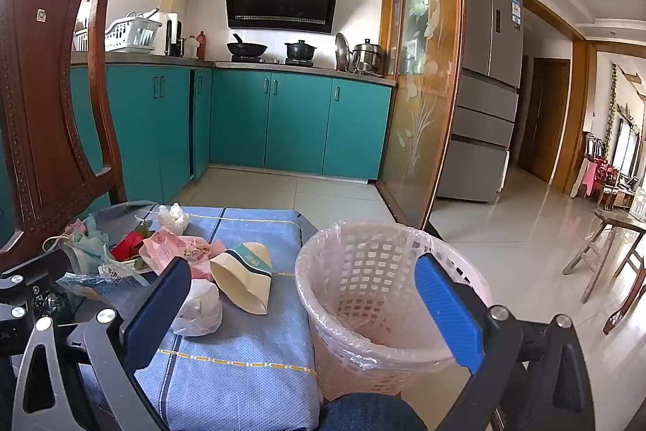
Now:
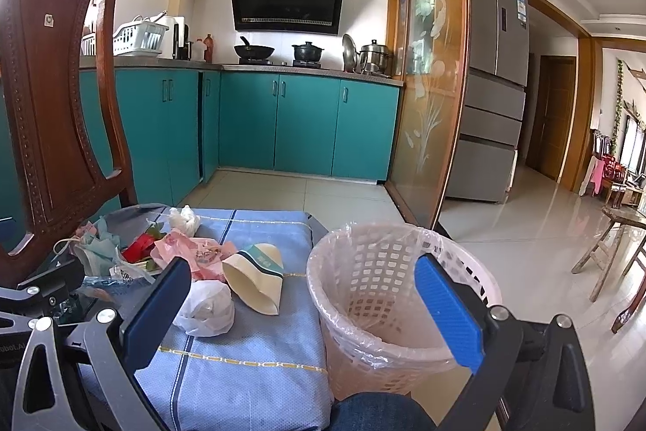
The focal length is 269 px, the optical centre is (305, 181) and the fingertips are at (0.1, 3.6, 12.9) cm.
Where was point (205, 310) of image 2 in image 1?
[193, 309]
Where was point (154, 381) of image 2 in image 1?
[143, 381]
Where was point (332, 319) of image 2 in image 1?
[320, 320]
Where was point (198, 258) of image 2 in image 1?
[187, 257]
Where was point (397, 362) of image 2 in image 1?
[387, 363]
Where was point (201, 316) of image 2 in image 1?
[189, 316]
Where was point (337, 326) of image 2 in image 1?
[326, 326]
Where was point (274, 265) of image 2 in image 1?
[262, 264]
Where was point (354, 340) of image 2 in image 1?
[343, 341]
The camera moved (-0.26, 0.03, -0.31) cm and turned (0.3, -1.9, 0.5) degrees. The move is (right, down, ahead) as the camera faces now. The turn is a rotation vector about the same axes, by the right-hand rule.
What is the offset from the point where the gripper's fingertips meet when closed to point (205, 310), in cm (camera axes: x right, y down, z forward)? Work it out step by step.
Match in image 1: (193, 309)
Lens distortion: too large to triangulate
Depth ≈ 24.5 cm
Right of the camera ≈ -10.5 cm
Down from the camera ≈ 13.5 cm
From the fingertips = (right, down, depth) - fingertips = (-10.5, 13.5, 24.5) - (0.1, 3.6, 12.9) = (-10.6, 9.9, 11.6) cm
Between the fingers? no
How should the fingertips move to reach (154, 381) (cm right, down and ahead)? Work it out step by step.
Match in image 1: (143, 381)
Lens distortion: too large to triangulate
Depth ≈ 18.7 cm
Right of the camera ≈ -15.6 cm
Down from the camera ≈ 20.7 cm
From the fingertips = (right, down, depth) - fingertips = (-15.6, 20.7, 18.7) - (0.1, 3.6, 12.9) = (-15.7, 17.1, 5.8) cm
Between the fingers? no
